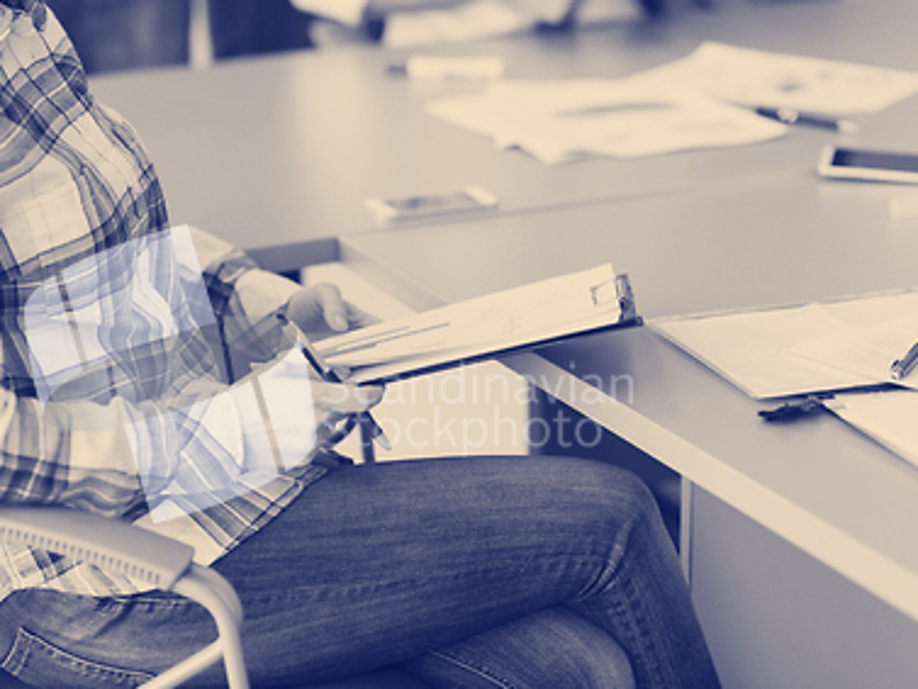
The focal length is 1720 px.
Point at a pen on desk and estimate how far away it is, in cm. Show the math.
Position in the image: (809, 120)
Edge pixels: (753, 110), (858, 127)
Apparent size = √((858 - 753)² + (127 - 110)²) = 106 px
Actual size ≈ 12.4 cm
Depth = focal length × actual size / apparent size = 1720 × 12.4 / 106 = 201.2 cm
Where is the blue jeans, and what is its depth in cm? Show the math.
Position in the image: (439, 612)
Edge pixels: (1, 605), (695, 619)
Apparent size = √((695 - 1)² + (619 - 605)²) = 694 px
Actual size ≈ 55.6 cm
Depth = focal length × actual size / apparent size = 1720 × 55.6 / 694 = 137.8 cm
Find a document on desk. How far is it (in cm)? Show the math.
Position in the image: (602, 118)
Edge pixels: (427, 108), (785, 127)
Apparent size = √((785 - 427)² + (127 - 108)²) = 359 px
Actual size ≈ 42.5 cm
Depth = focal length × actual size / apparent size = 1720 × 42.5 / 359 = 203.6 cm
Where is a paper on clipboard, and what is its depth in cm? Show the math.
Position in the image: (483, 325)
Edge pixels: (327, 361), (629, 290)
Apparent size = √((629 - 327)² + (361 - 290)²) = 310 px
Actual size ≈ 24.9 cm
Depth = focal length × actual size / apparent size = 1720 × 24.9 / 310 = 138.2 cm
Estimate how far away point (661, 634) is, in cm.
142.4
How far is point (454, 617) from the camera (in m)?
1.36
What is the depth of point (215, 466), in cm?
135.1
